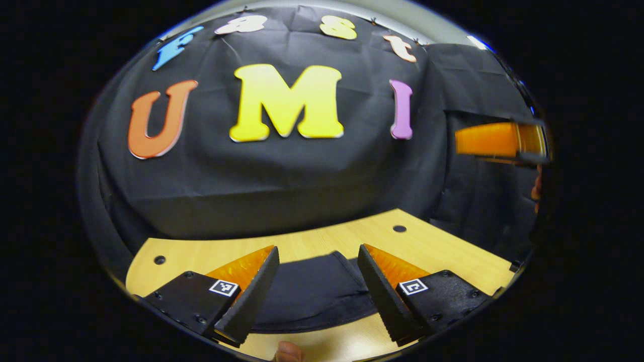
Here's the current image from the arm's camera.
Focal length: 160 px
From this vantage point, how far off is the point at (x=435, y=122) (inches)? approximately 24.1 in
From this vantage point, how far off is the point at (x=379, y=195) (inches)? approximately 24.9 in
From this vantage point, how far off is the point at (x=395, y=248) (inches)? approximately 16.3 in
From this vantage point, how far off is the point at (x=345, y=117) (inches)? approximately 19.1 in
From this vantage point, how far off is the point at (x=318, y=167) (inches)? approximately 19.5 in
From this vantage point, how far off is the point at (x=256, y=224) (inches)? approximately 19.0 in
